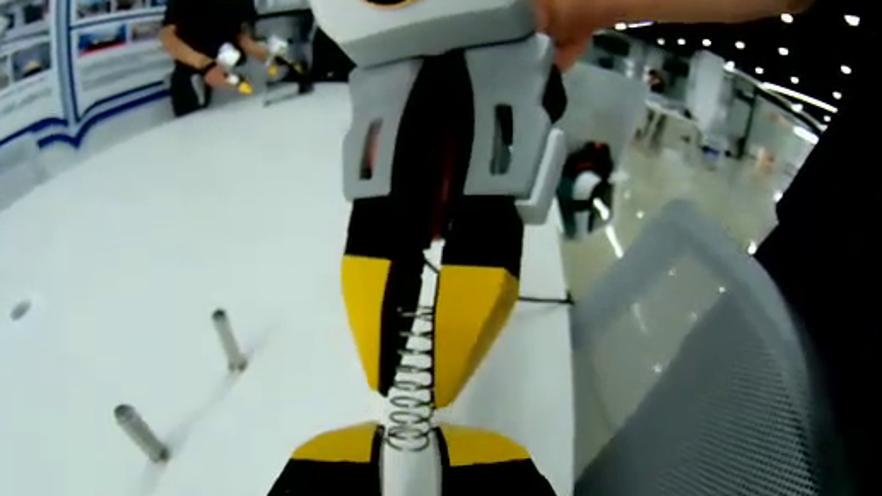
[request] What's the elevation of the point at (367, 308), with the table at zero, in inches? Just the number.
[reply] 5.8
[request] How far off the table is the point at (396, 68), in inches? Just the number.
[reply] 8.5
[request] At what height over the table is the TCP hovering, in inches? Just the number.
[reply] 4.6
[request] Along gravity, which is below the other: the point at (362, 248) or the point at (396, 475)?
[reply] point at (396, 475)
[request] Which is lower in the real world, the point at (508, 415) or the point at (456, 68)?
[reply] point at (508, 415)
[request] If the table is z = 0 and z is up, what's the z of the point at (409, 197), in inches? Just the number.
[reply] 6.9
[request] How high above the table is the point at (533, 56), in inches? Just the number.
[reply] 9.0
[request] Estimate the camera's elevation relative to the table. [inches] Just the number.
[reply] 9.0
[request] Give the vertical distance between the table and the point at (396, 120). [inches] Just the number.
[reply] 7.8
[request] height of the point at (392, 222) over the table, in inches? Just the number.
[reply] 6.7
